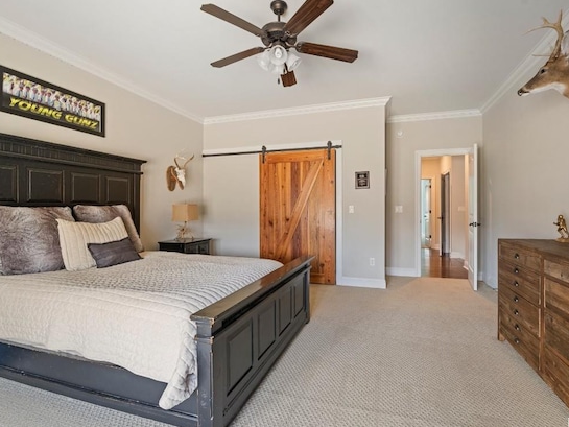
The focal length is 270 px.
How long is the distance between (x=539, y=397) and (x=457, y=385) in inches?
17.7

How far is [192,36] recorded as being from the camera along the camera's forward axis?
250 cm

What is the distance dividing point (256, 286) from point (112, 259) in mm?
1426

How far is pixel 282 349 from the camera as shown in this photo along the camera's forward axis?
2.19 meters

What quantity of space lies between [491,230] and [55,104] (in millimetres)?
5471

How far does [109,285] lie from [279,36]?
2.02 meters

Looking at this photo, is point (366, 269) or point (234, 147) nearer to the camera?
point (366, 269)

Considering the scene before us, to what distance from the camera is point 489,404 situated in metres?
1.57

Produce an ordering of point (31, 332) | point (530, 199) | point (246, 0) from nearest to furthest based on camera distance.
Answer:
point (31, 332) → point (246, 0) → point (530, 199)

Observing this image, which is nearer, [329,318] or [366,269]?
[329,318]

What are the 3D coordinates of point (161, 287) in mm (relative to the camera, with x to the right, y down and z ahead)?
(-714, 433, 1656)

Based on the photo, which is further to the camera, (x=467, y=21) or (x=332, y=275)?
(x=332, y=275)

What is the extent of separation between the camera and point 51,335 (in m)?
1.60

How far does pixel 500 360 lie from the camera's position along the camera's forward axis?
200 centimetres

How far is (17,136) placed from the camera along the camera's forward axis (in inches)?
94.3

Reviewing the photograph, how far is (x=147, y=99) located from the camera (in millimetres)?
3744

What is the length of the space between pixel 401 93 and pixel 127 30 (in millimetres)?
3137

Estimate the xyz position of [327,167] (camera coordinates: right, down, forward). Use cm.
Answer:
(66, -70, 412)

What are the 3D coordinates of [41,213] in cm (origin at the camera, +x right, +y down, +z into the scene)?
(-196, 0, 235)

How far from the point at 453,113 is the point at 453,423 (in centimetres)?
434

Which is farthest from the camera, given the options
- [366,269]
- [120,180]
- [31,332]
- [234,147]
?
[234,147]

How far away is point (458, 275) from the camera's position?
457cm

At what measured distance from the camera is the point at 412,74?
3063 millimetres
